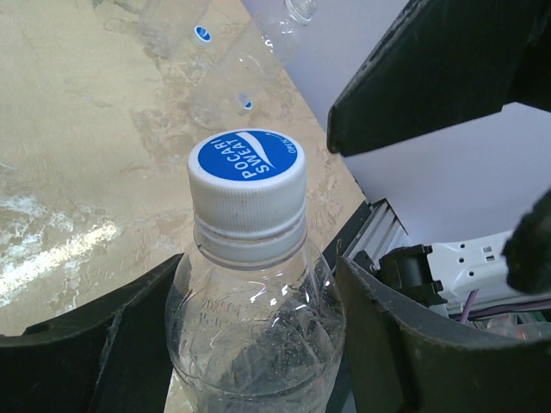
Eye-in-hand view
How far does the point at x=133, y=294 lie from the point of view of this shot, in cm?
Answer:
approximately 9.7 cm
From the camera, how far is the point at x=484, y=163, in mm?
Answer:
approximately 612 mm
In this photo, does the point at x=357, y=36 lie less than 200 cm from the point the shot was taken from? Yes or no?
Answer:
yes
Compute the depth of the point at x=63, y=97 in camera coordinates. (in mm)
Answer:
approximately 341 mm
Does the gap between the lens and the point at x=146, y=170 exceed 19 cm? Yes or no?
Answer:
yes
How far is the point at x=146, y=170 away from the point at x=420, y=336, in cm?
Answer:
approximately 36.3 cm
